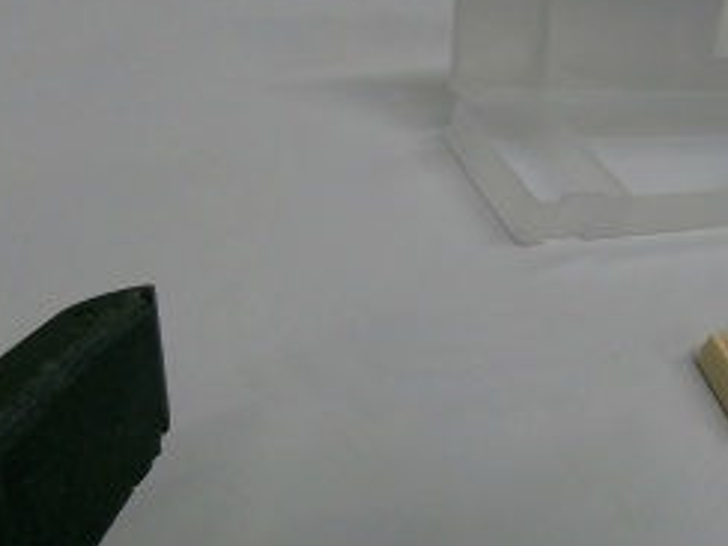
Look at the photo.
### Quick one: the surface at (496, 407) nearer the lens than the surface at (189, 231)? Write 1 for yes and 0 for no.
1

### Quick one: the surface at (642, 323) nearer the lens than the surface at (96, 517)? Write 1 for yes and 0 for no.
0

### Quick one: the surface at (347, 10) nearer the lens than the surface at (651, 434)? Write 1 for yes and 0 for no.
0

